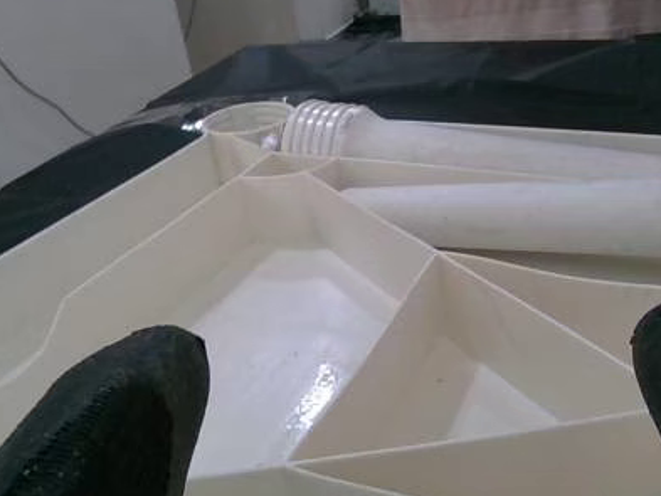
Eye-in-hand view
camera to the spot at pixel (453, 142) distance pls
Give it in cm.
32.2 centimeters.
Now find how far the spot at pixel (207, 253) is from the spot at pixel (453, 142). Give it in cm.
12.5 centimeters.
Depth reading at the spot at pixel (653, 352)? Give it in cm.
9.2 centimeters.
